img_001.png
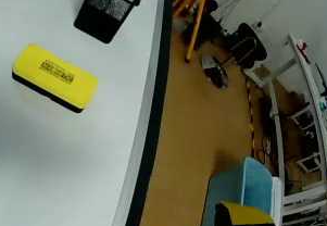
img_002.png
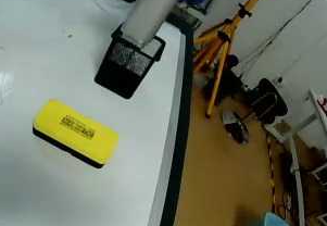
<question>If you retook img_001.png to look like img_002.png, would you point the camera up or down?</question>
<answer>up</answer>
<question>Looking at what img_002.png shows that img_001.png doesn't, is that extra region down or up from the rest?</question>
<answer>up</answer>
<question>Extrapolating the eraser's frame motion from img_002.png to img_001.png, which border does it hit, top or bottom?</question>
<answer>top</answer>
